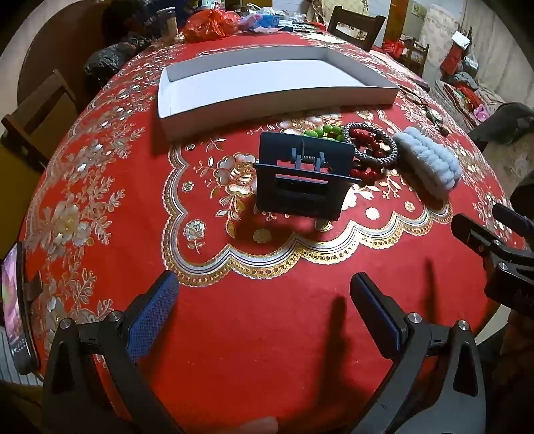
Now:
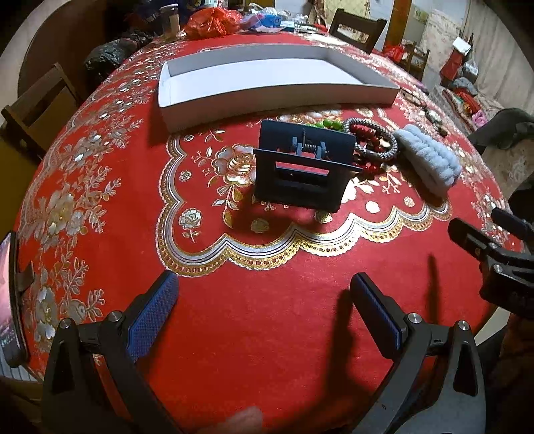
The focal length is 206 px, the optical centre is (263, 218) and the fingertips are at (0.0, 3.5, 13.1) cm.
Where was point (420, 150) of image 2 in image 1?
[420, 153]
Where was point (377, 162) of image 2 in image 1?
[377, 167]
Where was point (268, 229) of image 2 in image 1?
[270, 239]
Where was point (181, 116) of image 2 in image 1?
[181, 125]
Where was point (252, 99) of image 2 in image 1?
[252, 106]
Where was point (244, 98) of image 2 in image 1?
[244, 105]
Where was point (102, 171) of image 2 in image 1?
[106, 181]
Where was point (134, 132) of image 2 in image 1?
[136, 141]
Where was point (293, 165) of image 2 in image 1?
[293, 176]
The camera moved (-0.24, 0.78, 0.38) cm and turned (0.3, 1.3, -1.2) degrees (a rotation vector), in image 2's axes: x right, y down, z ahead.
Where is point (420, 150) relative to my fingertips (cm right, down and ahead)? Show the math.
Match in image 1: (420, 153)
Lens distortion: too large to triangulate
Estimated depth ≈ 15.1 cm
Right of the camera ≈ 15.3 cm
Down from the camera ≈ -6.7 cm
From the fingertips = (right, down, depth) - fingertips = (15.3, -6.7, 15.1) - (0.0, 3.5, 13.1) = (15.3, -10.2, 2.0) cm
Between the fingers? no
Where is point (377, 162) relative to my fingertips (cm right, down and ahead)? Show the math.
Match in image 1: (377, 167)
Lens distortion: too large to triangulate
Estimated depth ≈ 16.1 cm
Right of the camera ≈ 10.3 cm
Down from the camera ≈ -5.1 cm
From the fingertips = (right, down, depth) - fingertips = (10.3, -5.1, 16.1) - (0.0, 3.5, 13.1) = (10.3, -8.6, 3.0) cm
Between the fingers? no
